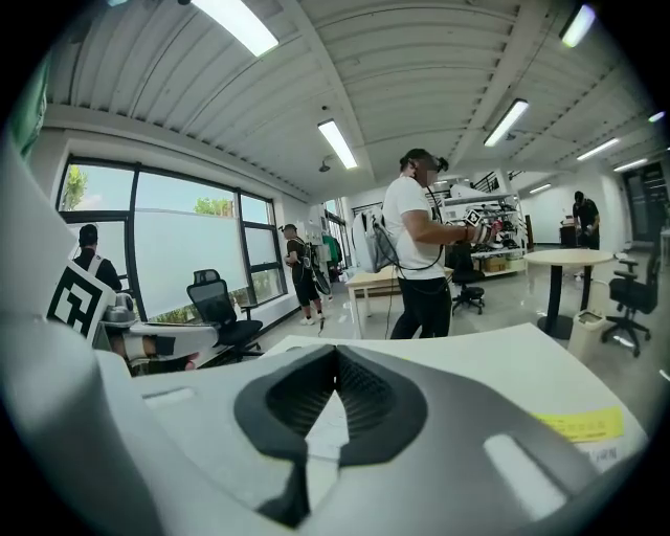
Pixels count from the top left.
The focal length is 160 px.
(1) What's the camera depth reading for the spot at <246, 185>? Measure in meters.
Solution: 2.33 m
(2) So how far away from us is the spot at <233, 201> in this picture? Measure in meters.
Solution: 2.33 m
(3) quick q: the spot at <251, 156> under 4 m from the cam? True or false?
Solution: True
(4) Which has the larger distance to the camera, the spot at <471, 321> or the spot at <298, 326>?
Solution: The spot at <298, 326>
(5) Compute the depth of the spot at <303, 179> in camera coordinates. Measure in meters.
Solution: 3.08 m
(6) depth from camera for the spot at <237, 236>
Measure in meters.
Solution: 2.37 m
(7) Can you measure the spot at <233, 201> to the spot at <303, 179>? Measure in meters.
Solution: 1.50 m
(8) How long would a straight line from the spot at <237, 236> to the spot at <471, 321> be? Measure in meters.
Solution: 3.57 m
